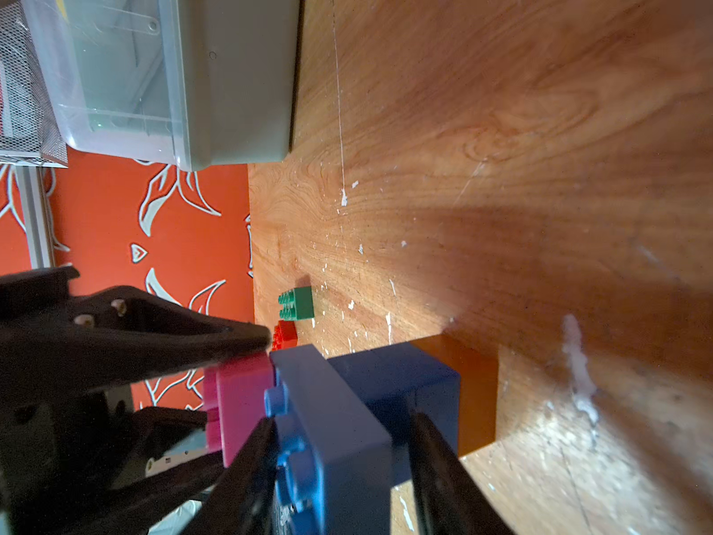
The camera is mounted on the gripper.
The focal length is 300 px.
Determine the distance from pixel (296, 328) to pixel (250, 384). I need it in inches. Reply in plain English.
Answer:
distance from pixel (296, 328) to pixel (250, 384) is roughly 11.2 in
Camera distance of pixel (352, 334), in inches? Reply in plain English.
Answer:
Pixel (352, 334) is at a depth of 9.2 in.
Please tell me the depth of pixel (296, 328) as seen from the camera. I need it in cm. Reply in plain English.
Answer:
Relative to the camera, pixel (296, 328) sits at a depth of 38.9 cm.
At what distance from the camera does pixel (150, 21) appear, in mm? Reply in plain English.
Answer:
Measured from the camera, pixel (150, 21) is 234 mm away.
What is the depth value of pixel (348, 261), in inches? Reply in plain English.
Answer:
The range from the camera to pixel (348, 261) is 9.1 in.
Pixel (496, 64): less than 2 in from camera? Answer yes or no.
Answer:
no
